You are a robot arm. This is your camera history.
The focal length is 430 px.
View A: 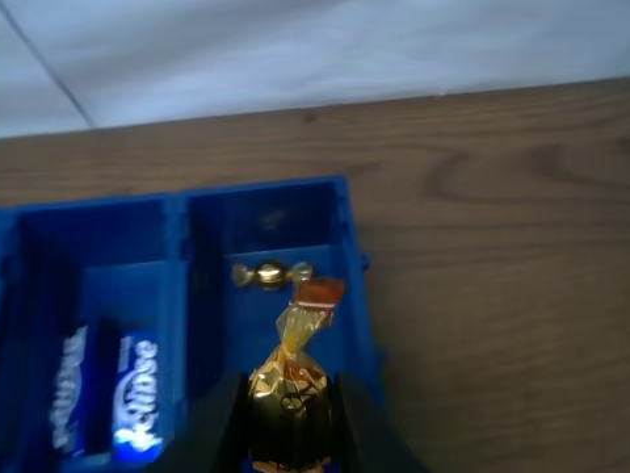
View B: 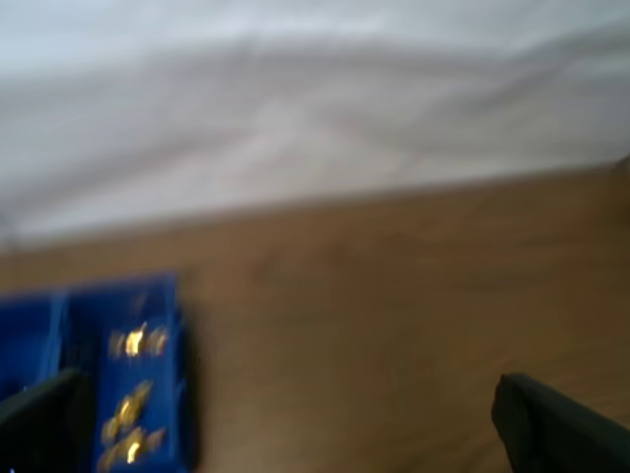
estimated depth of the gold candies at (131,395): 386 mm
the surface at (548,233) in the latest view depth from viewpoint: 536 mm
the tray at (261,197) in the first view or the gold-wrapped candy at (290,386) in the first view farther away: The tray
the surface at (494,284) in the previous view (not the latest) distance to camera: 308 mm
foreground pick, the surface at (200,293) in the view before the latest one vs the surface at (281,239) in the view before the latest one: The surface at (200,293) in the view before the latest one
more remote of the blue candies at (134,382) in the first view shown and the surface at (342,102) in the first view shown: The surface at (342,102) in the first view shown
